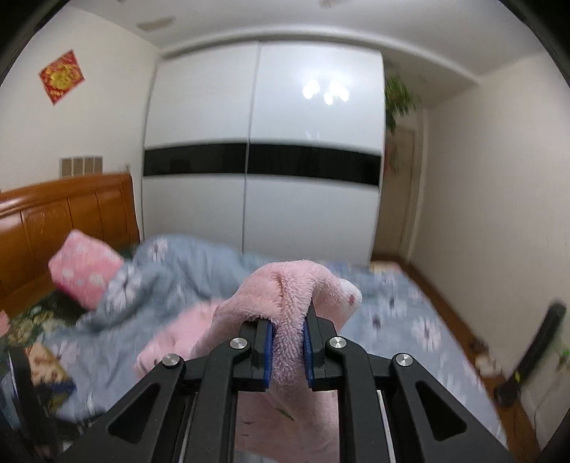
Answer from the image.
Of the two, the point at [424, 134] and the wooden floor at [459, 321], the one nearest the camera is the wooden floor at [459, 321].
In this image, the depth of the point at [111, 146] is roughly 1.27m.
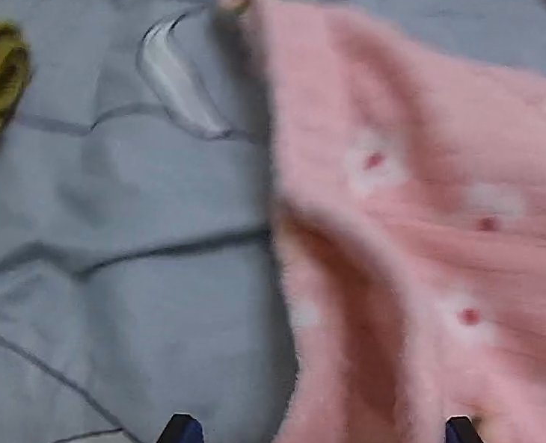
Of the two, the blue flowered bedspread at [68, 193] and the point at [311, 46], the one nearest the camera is the point at [311, 46].
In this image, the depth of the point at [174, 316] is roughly 0.19m.
